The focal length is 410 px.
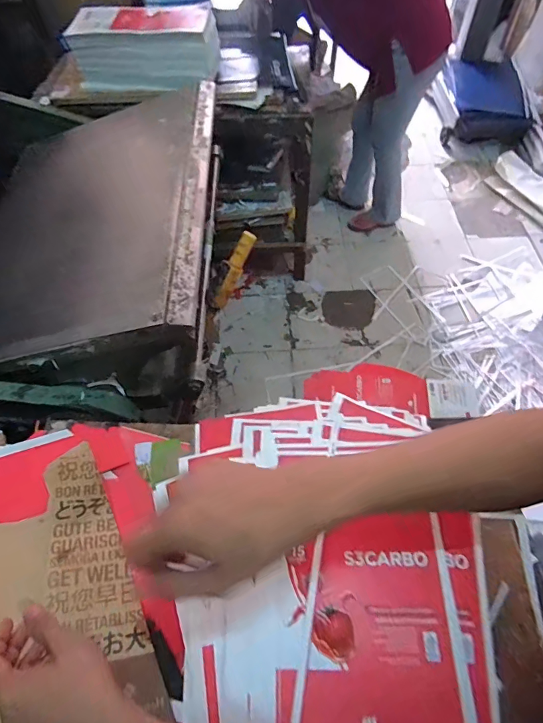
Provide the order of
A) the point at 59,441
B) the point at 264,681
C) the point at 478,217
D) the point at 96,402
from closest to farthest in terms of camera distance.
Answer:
the point at 264,681 < the point at 59,441 < the point at 96,402 < the point at 478,217

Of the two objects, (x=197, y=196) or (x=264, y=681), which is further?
(x=197, y=196)

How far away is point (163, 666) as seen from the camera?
483 mm

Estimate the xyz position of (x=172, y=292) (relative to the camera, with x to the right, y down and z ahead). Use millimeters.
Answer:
(-171, -118, 704)

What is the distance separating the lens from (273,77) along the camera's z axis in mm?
1420

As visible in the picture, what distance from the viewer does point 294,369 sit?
175.3 cm

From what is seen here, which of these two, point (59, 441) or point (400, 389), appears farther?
point (400, 389)

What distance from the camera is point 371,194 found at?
2.141m

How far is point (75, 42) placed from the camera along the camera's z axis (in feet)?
4.126

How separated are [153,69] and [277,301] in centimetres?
96.6

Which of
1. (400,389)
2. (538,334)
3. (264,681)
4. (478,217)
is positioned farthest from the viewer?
(478,217)

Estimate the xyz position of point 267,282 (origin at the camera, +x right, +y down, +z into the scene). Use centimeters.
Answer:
(-2.1, -37.9, 195.5)

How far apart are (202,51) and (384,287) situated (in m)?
1.177

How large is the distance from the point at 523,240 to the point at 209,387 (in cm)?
176.4

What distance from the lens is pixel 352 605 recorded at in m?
0.372

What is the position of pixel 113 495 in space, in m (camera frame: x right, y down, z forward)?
(-0.232, 0.196, 0.599)

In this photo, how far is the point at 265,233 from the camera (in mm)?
1691

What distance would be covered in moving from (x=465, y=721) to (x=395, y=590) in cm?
10.5

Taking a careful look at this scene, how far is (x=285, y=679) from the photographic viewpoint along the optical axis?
1.144ft

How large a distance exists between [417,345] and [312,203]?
1065mm

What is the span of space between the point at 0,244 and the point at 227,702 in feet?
3.623

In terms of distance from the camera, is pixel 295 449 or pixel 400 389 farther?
pixel 400 389

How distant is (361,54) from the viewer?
1.790 metres
